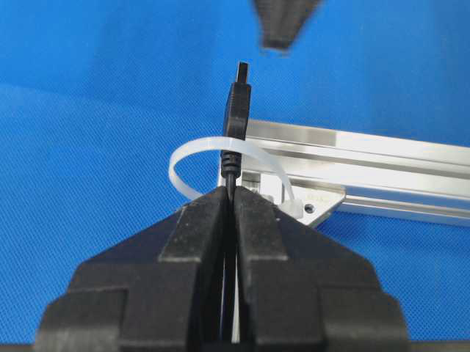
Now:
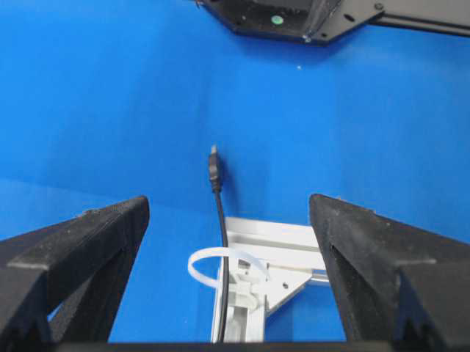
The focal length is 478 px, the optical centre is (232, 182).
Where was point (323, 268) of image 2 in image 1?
[362, 186]
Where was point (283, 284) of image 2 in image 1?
[306, 207]
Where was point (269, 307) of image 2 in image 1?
hidden
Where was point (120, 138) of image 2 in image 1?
[83, 24]
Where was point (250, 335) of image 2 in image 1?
hidden
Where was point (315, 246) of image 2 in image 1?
[349, 156]
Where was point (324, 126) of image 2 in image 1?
[352, 16]
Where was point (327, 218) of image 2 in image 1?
on the gripper
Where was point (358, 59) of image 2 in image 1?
out of view
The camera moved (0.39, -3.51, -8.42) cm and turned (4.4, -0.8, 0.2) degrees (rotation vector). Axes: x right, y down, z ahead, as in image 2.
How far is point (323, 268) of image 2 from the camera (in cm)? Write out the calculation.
Same point in image 1: (362, 186)
Lens distortion: small
Without the rotation = (362, 186) rotated by (-4.4, 0.8, -0.2) degrees = (370, 222)
Disparity in x = 370 − 323 = 47 px
Pixels from centre = 370 − 232 = 138 px
Depth = (focal length × move right − pixels from centre × move ahead) / disparity = (478 × 0.39 − 138 × (-8.42)) / 47 = (186.42 − (-1161.96)) / 47 = 1348.38 / 47 = 28.7 cm
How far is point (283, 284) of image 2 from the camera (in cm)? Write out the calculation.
Same point in image 1: (306, 207)
Lens distortion: small
Without the rotation = (306, 207) rotated by (-4.4, 0.8, -0.2) degrees = (314, 244)
Disparity in y = 244 − 284 = -40 px
Pixels from centre = 244 − 182 = 62 px
Depth = (focal length × move down − pixels from centre × move ahead) / disparity = (478 × (-3.51) − 62 × (-8.42)) / (-40) = (-1677.78 − (-522.04)) / (-40) = -1155.74 / (-40) = 28.9 cm
